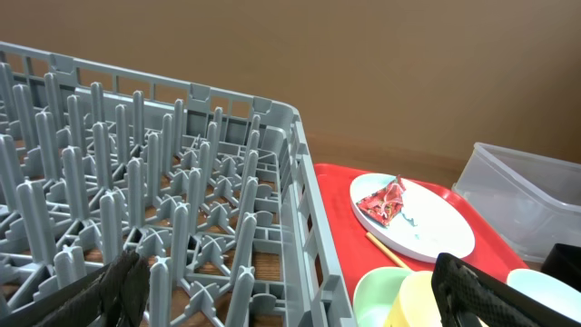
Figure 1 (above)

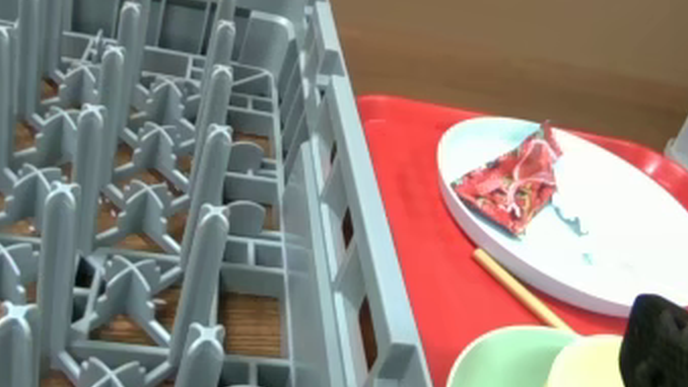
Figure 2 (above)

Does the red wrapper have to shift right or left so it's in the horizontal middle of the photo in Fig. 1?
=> left
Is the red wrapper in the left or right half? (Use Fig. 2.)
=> right
